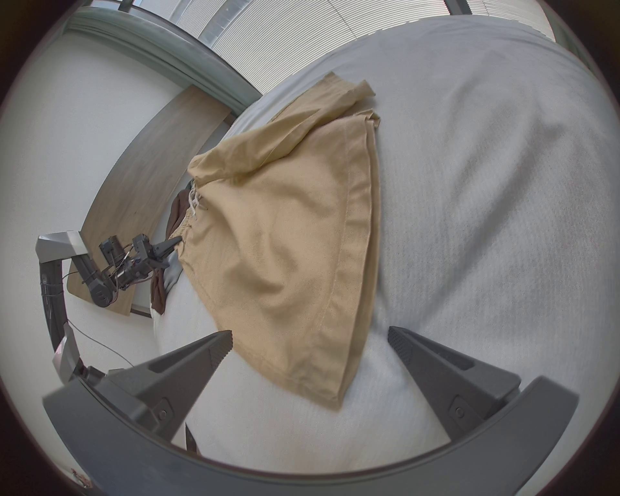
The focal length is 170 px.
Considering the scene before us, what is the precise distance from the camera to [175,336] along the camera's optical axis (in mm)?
255

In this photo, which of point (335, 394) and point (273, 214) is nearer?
point (335, 394)

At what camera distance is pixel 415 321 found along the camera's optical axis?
6.6 cm

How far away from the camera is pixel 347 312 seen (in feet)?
0.288

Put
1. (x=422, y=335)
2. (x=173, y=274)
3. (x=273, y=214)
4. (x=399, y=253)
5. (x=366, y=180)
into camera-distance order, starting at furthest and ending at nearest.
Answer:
(x=173, y=274), (x=273, y=214), (x=366, y=180), (x=399, y=253), (x=422, y=335)

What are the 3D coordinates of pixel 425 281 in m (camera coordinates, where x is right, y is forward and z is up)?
(0.056, 0.070, -0.016)

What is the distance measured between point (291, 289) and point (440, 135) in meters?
0.152

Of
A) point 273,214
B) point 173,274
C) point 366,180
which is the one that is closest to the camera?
point 366,180

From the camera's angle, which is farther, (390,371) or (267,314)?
(267,314)

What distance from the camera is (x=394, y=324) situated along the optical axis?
72mm

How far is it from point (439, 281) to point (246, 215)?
0.555 feet

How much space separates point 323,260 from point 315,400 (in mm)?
88

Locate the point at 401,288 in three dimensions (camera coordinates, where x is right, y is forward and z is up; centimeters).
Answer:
(4.6, 7.6, -2.0)

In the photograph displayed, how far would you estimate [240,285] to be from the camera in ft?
0.507

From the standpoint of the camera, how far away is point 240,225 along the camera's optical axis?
15.9 cm

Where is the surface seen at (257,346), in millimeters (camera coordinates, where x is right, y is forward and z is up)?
(-43, 121, -81)

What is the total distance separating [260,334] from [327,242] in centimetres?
9.1

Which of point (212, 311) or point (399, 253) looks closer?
point (399, 253)

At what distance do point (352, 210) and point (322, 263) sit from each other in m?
0.041

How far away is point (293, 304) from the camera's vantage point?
4.45 inches

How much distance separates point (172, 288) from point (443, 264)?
548 millimetres

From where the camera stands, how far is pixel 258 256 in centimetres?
14.1

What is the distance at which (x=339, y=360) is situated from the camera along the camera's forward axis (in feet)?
0.256
